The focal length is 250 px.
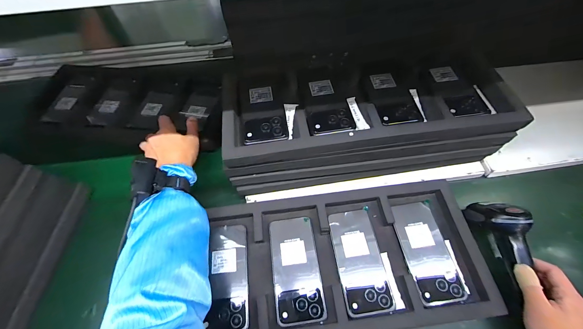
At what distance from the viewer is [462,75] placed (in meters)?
0.436

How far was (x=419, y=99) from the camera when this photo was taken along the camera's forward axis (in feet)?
1.426

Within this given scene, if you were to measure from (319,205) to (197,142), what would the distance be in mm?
265

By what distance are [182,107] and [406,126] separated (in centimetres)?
47.9

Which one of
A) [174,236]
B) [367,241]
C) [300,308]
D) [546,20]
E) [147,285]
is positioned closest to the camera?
[147,285]

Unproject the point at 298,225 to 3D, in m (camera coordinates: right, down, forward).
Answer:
(0.013, 0.108, 0.438)

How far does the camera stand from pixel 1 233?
35.8 cm

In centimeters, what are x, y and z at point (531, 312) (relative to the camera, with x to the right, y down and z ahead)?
(32.2, 19.8, 33.2)

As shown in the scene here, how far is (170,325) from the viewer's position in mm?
253

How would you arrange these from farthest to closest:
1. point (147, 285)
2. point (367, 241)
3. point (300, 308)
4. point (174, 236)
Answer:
1. point (367, 241)
2. point (300, 308)
3. point (174, 236)
4. point (147, 285)

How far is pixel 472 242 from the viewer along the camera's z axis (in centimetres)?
39.4

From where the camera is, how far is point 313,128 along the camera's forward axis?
15.88 inches

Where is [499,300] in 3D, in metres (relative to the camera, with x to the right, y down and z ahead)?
(0.296, 0.194, 0.353)

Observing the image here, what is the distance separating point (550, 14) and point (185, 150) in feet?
2.866

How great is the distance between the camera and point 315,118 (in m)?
0.412

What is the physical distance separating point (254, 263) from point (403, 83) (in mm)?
408

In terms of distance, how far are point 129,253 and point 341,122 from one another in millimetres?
350

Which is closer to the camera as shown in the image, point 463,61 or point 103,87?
point 463,61

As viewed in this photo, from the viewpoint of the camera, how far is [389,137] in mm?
383

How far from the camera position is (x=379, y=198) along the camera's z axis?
44.6 cm

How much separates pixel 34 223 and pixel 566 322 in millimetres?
769

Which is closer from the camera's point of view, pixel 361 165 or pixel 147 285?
pixel 147 285

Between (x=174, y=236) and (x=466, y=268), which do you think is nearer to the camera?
(x=174, y=236)
